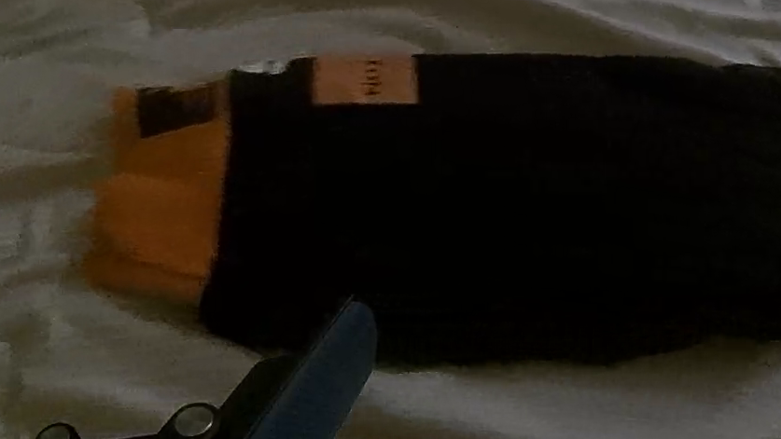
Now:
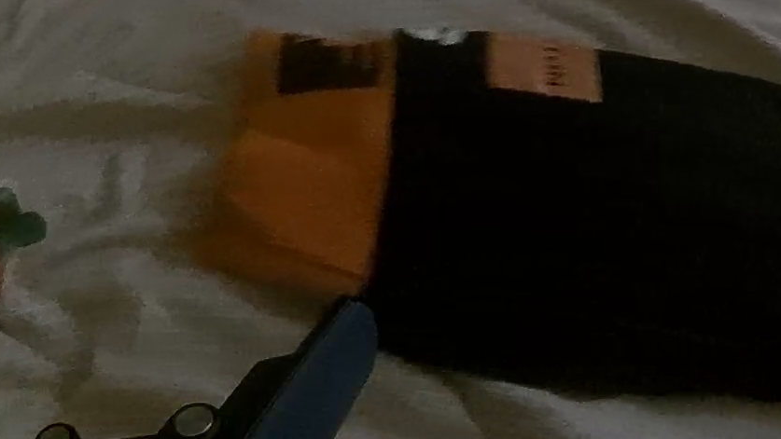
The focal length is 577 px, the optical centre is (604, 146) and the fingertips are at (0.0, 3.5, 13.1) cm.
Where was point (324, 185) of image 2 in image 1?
[177, 209]
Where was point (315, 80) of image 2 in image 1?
[168, 123]
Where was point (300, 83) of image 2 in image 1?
[157, 127]
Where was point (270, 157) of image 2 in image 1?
[135, 192]
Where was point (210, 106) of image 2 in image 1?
[94, 158]
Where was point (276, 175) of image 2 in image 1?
[139, 206]
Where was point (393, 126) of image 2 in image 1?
[230, 151]
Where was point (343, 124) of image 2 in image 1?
[192, 156]
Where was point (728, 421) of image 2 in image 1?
[550, 386]
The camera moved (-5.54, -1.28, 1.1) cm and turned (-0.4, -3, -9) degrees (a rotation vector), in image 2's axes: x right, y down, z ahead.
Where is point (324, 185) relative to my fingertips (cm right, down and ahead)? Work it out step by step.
Match in image 1: (177, 209)
Lens distortion: too large to triangulate
Estimated depth: about 14.4 cm
Right of the camera: about -7.7 cm
Down from the camera: about 1.1 cm
Offset = (right, down, depth) - fingertips = (-7.7, 1.1, 14.4) - (0.0, 3.5, 13.1) = (-7.7, -2.4, 1.3) cm
Is that point where the fingertips would close? no
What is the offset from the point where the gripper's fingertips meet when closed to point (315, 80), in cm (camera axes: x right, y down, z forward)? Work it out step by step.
Match in image 1: (168, 123)
Lens distortion: too large to triangulate
Estimated depth: about 15.8 cm
Right of the camera: about -8.7 cm
Down from the camera: about -2.0 cm
Offset = (right, down, depth) - fingertips = (-8.7, -2.0, 15.8) - (0.0, 3.5, 13.1) = (-8.7, -5.5, 2.7) cm
Is that point where the fingertips would close? no
